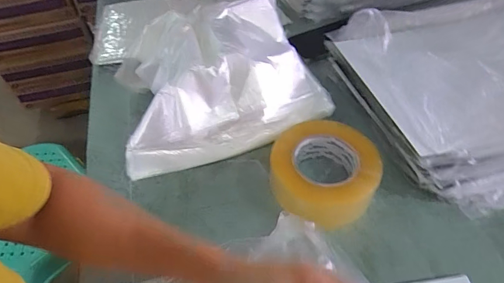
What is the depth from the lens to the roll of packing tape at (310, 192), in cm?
46.8
